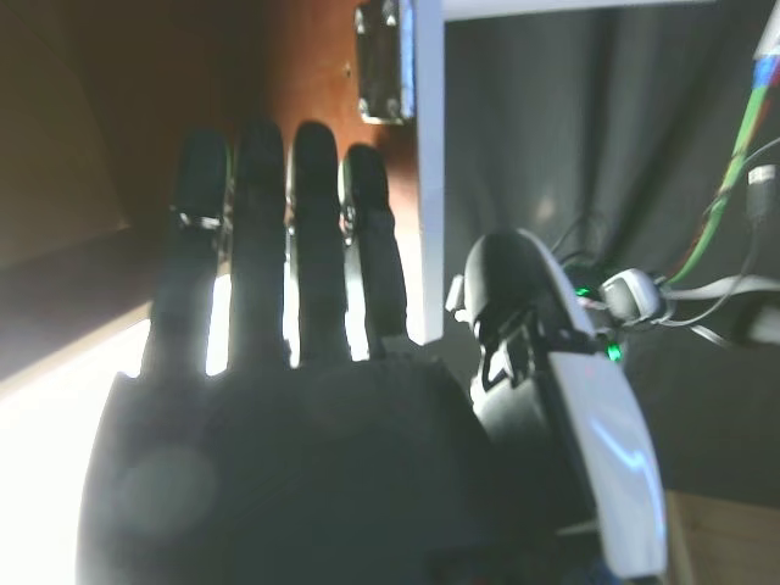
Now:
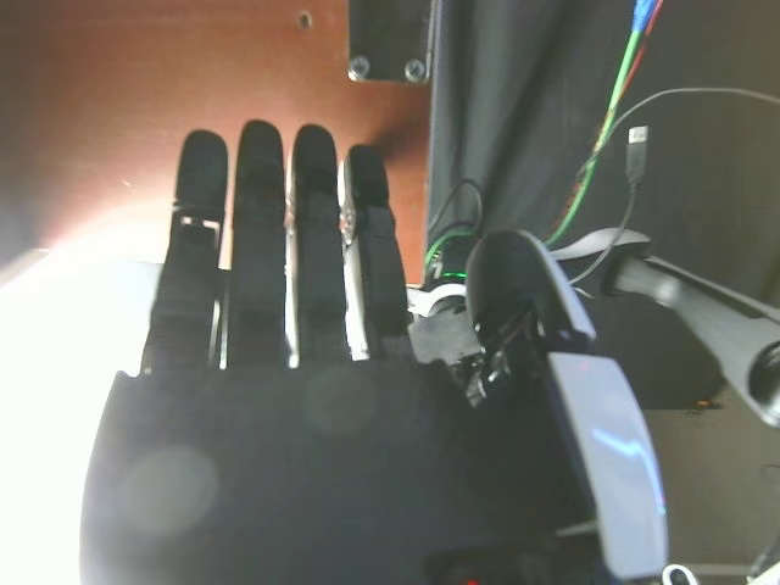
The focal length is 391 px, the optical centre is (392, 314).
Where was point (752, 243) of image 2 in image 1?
out of view
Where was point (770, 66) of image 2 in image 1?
out of view
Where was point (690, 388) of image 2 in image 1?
out of view
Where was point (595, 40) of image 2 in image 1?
[731, 105]
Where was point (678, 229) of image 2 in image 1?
out of view
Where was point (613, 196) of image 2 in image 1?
[755, 258]
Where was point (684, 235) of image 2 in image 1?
out of view
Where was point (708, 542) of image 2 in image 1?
out of view
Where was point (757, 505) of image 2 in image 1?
out of view
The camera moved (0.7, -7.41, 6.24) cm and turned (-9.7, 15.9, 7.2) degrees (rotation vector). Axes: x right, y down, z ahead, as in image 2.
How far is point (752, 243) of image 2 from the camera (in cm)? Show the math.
Match in image 1: out of view, so can't triangulate
Depth ≈ 85.4 cm
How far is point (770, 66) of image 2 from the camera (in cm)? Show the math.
Match in image 1: out of view, so can't triangulate
Depth ≈ 63.7 cm
